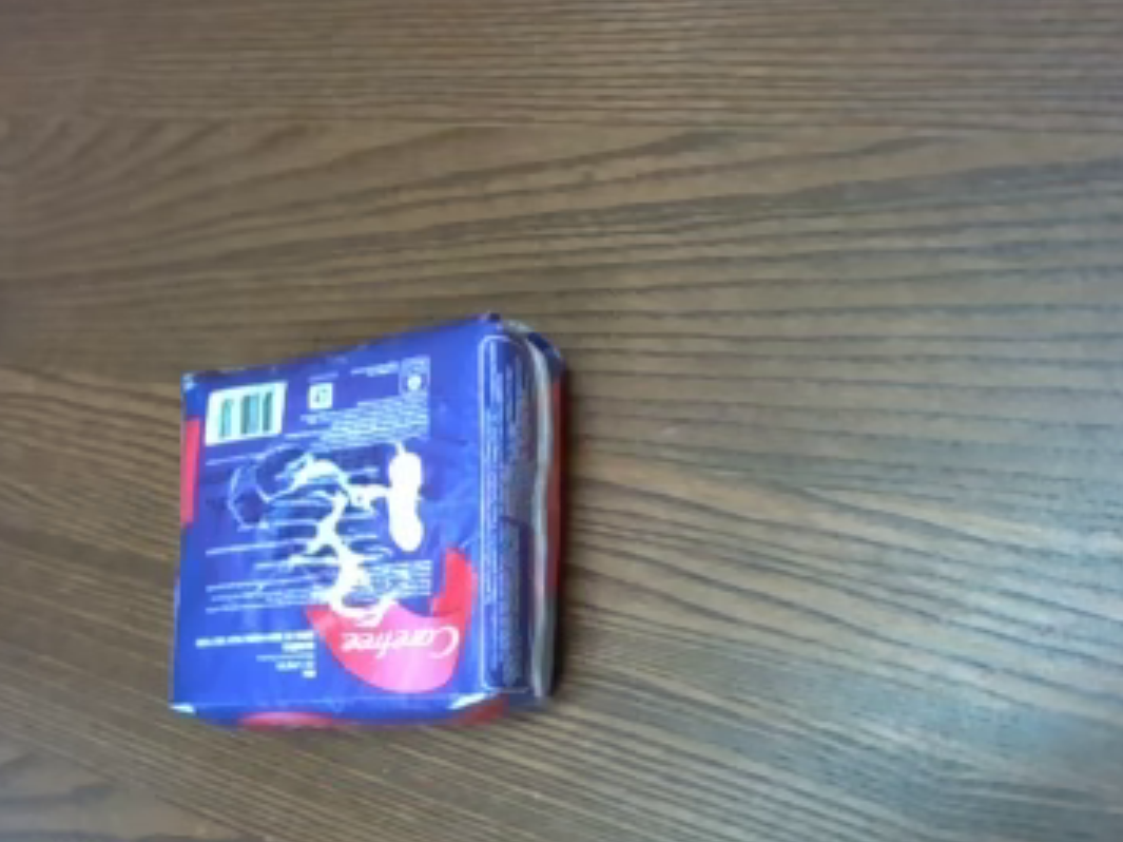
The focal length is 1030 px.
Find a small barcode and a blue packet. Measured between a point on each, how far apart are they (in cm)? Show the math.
Small barcode: at (245, 409), depth ≈ 34.1 cm
Blue packet: at (365, 606), depth ≈ 31.1 cm
Difference across the image ≈ 7.9 cm
Depth difference = 34.1 − 31.1 = 3.0 cm
Distance = √(difference across the image² + depth difference²) = √(7.9² + 3.0²) = 8.5 cm
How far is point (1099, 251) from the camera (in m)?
0.31
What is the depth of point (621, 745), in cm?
33.6
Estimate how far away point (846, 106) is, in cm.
34.4
